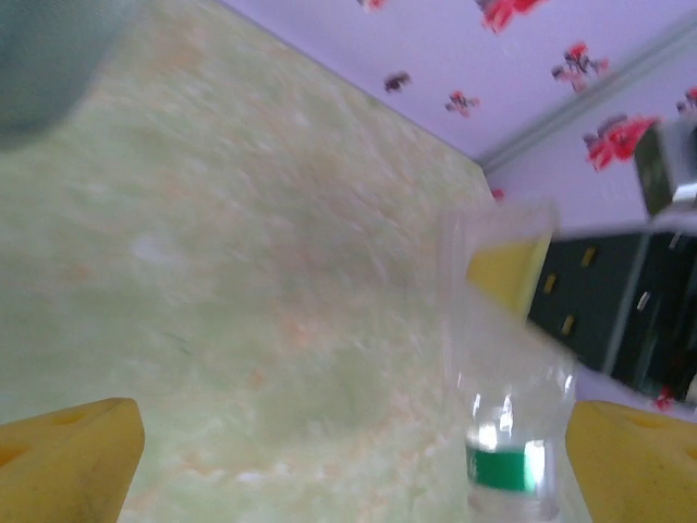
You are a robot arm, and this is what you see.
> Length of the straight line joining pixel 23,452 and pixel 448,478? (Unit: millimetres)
364 millimetres
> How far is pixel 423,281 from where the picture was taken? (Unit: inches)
19 inches
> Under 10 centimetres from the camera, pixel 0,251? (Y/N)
N
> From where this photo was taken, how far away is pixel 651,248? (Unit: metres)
0.16 metres
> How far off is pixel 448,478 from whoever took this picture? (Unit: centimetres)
36 centimetres
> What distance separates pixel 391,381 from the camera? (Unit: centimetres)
37 centimetres
